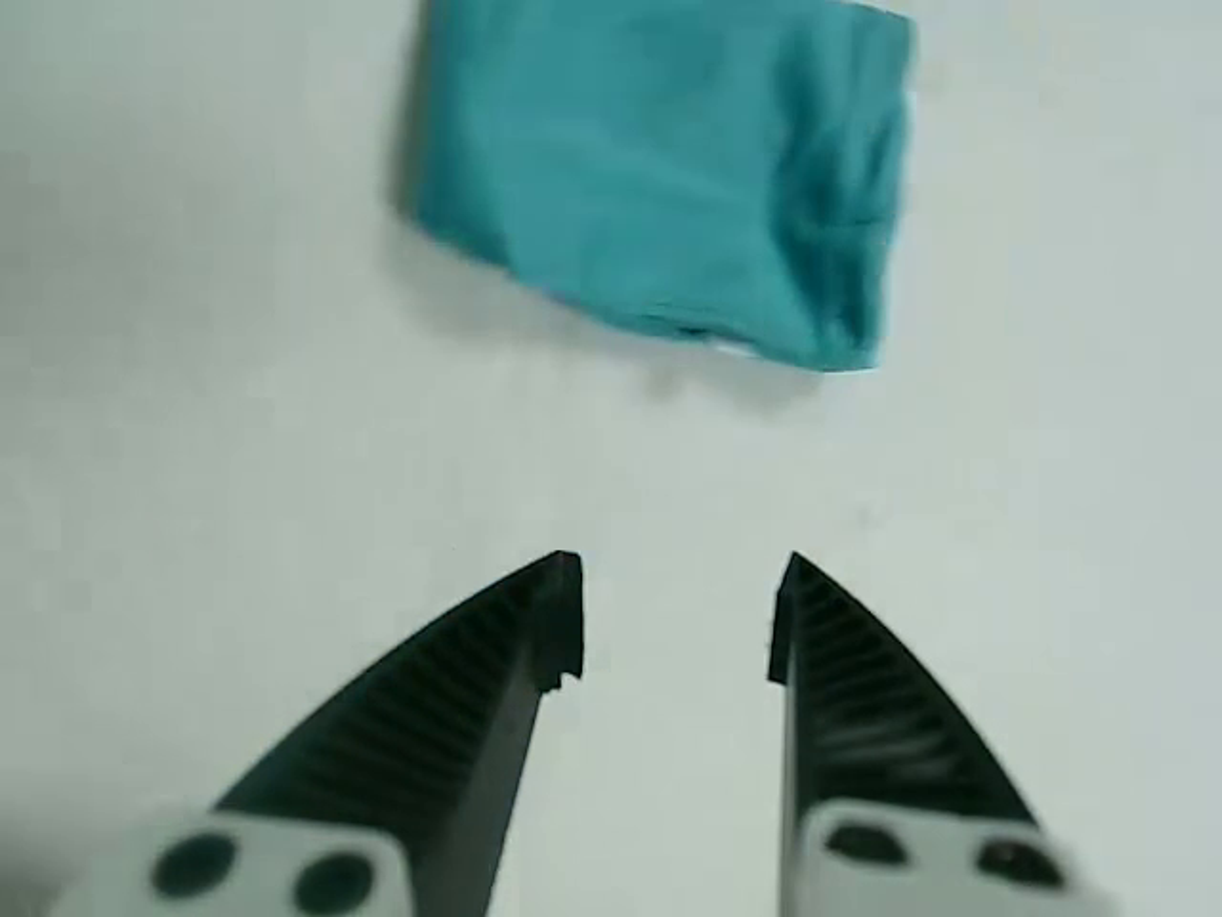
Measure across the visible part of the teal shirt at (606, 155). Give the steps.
True size ≈ 16.9 cm
Edge pixels: (405, 128), (899, 195)
Size in the image = √((899 - 405)² + (195 - 128)²) = 499 px
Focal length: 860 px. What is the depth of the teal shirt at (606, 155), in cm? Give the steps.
Distance = focal length × true size / size in the image = 860 × 16.9 / 499 = 29.1 cm
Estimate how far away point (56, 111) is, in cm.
27.0
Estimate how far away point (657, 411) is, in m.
0.315
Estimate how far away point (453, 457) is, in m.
0.298
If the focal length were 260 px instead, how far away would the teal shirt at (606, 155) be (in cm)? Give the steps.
Distance = focal length × true size / size in the image = 260 × 16.9 / 499 = 8.8 cm
